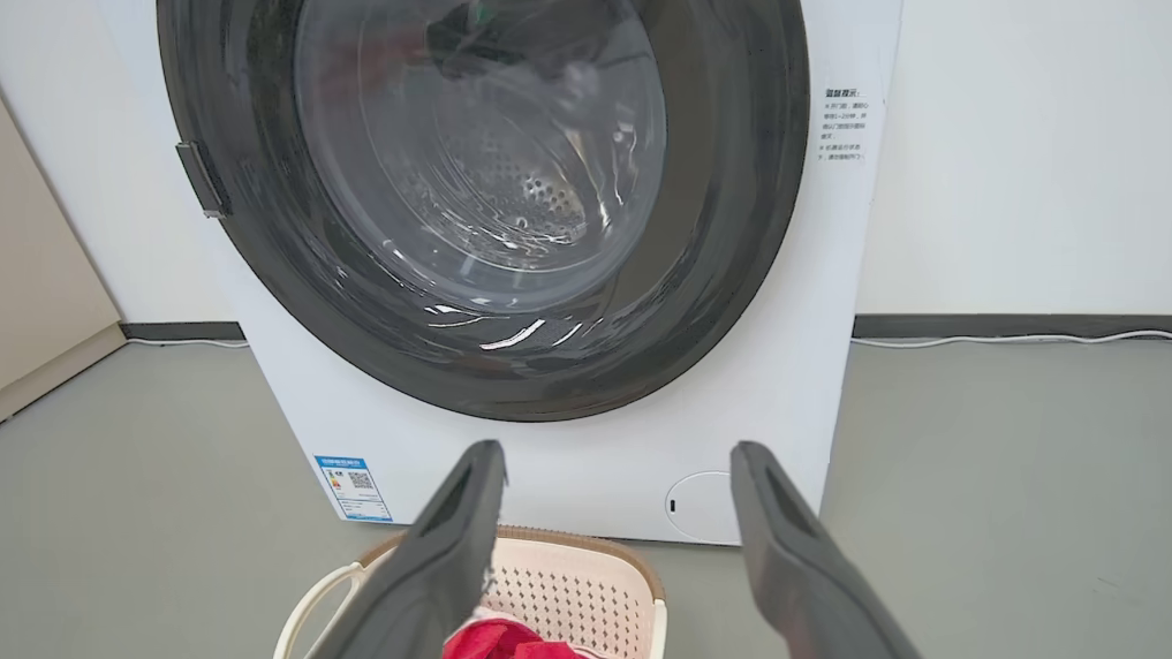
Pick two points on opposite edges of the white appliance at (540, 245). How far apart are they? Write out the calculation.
Physical size: about 62.6 cm
Edges: (208, 245), (862, 245)
Size in the image = 862 - 208 = 654 px
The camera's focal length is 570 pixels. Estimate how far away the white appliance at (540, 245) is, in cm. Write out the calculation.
Distance from the camera = focal length * physical size / size in the image = 570 * 62.6 / 654 = 54.6 cm
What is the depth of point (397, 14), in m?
0.46
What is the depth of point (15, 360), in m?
1.21
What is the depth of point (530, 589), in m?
0.57
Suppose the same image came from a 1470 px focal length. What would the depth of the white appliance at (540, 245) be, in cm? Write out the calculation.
Distance from the camera = focal length * physical size / size in the image = 1470 * 62.6 / 654 = 140.7 cm
